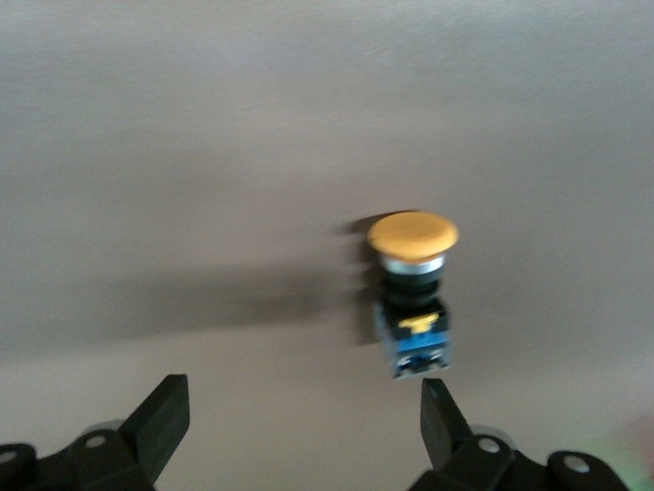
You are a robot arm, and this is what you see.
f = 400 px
(1) how much distance between gripper fingers and the button at (412, 292)
Answer in centimetres.
Solution: 6.9 cm
